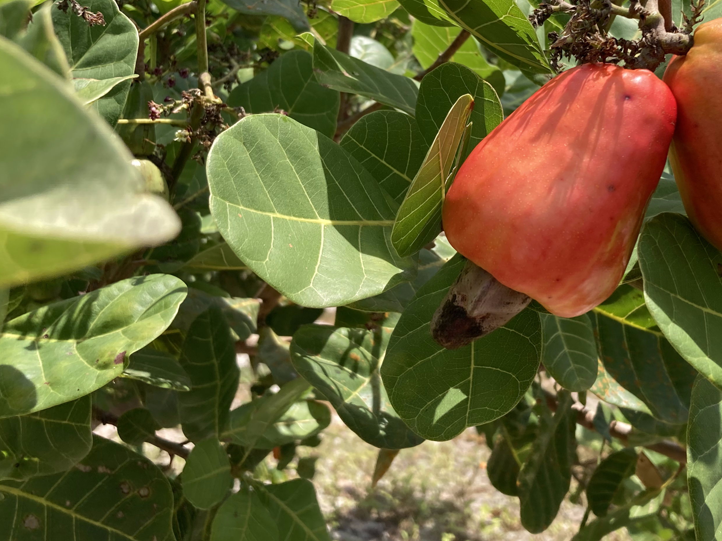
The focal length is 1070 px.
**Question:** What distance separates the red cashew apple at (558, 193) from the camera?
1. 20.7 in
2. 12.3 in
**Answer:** 2.

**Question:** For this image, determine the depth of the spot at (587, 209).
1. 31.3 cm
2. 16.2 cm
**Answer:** 1.

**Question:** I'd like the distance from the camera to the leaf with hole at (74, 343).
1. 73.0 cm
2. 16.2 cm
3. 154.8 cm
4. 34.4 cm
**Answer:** 4.

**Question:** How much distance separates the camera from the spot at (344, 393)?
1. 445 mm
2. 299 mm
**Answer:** 1.

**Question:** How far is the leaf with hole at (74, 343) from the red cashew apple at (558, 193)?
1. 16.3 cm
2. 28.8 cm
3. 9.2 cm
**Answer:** 1.

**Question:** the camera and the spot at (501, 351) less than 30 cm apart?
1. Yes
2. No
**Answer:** 2.

